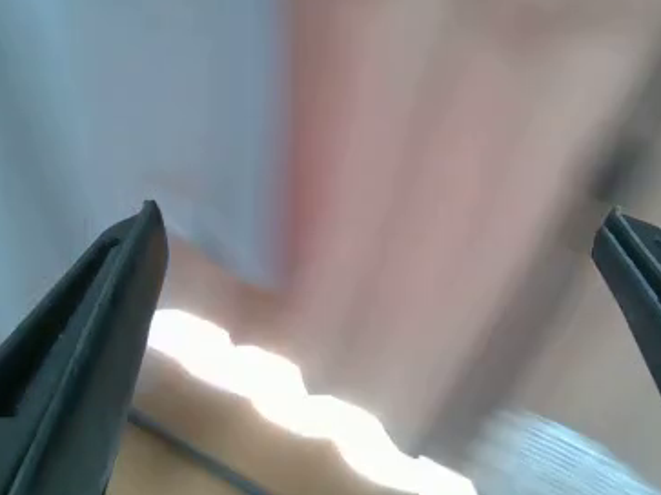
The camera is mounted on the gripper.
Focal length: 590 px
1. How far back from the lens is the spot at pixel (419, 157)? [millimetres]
Roughly 755 millimetres.
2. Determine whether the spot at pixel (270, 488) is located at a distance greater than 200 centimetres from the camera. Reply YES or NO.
NO.
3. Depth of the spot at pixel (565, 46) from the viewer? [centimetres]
62.6 centimetres.
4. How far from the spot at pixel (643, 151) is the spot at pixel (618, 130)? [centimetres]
It's about 3.9 centimetres.
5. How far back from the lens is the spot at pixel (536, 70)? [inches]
Close to 25.5 inches.
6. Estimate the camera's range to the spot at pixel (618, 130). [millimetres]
Somewhere near 650 millimetres.
